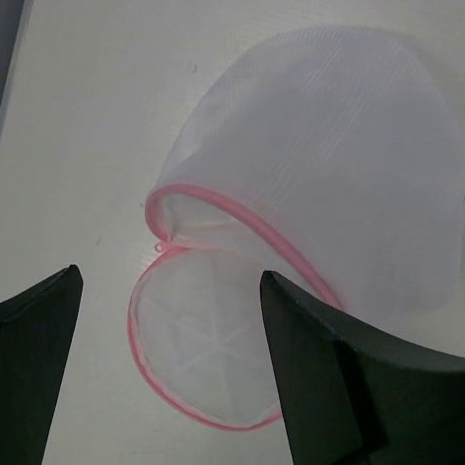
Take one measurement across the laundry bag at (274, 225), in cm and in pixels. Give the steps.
True span ~ 29.2 cm
Edges: (128, 325), (448, 107)
Apparent span = sqrt((448 - 128)**2 + (325 - 107)**2) = 387 px
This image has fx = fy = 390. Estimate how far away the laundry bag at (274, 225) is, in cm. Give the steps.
Distance from the camera = focal length * true span / apparent span = 390 * 29.2 / 387 = 29.4 cm
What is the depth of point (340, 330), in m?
0.087
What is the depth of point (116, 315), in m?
0.342
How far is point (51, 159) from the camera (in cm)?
34.2
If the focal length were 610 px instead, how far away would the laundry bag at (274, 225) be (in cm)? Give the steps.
Distance from the camera = focal length * true span / apparent span = 610 * 29.2 / 387 = 46.0 cm
